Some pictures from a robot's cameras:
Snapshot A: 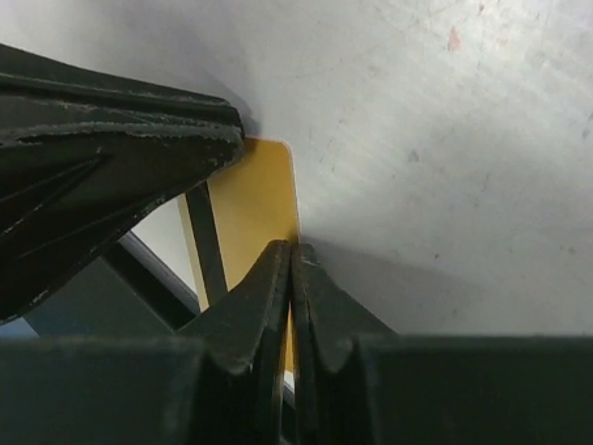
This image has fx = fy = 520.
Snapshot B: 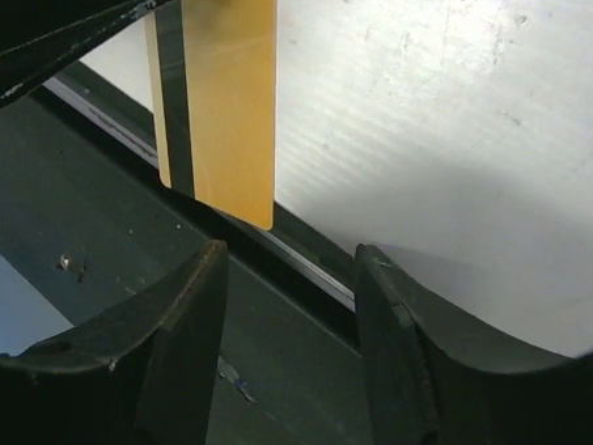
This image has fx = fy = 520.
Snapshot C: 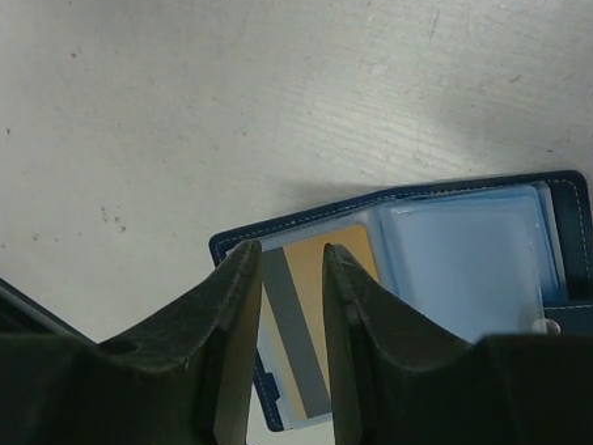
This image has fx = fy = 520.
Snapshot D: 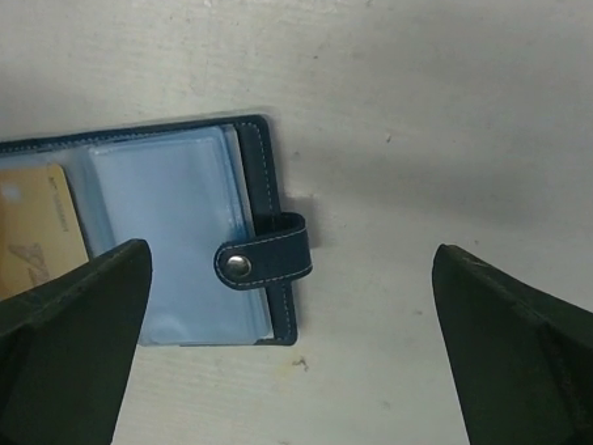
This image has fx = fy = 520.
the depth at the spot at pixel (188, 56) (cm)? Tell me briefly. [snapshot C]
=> Roughly 25.2 centimetres.
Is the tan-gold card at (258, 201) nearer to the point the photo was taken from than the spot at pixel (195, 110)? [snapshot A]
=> no
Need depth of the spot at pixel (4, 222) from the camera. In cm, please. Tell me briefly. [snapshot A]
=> Approximately 11.6 centimetres.
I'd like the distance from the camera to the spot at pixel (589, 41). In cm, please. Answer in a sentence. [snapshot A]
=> It's 8.3 centimetres away.
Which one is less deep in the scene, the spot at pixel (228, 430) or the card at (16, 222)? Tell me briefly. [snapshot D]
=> Should be the card at (16, 222).
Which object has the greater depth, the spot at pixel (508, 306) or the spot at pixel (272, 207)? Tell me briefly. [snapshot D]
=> Looks like the spot at pixel (272, 207).
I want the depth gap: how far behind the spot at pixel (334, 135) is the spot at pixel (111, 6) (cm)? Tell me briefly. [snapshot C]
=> Looks like 3.6 centimetres.
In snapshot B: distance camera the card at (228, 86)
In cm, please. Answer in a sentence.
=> The camera is 15.6 centimetres from the card at (228, 86).
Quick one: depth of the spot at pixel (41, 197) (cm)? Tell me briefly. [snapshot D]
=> 21.8 centimetres or so.
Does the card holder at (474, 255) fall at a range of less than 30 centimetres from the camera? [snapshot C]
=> yes
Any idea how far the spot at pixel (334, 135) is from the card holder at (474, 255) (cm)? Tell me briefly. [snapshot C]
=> Just about 7.9 centimetres.
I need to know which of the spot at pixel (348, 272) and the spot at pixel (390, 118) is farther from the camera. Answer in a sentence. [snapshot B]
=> I think the spot at pixel (348, 272).
